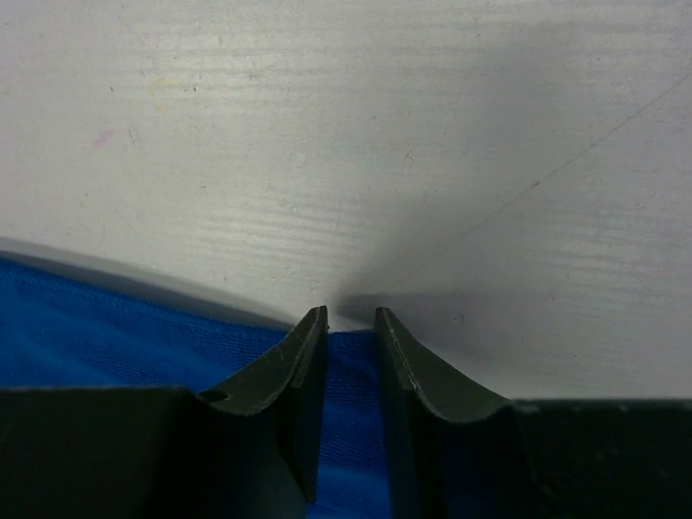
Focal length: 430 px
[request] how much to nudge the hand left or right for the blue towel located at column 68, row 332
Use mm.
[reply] left 135
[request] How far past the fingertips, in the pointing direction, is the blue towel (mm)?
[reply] 22
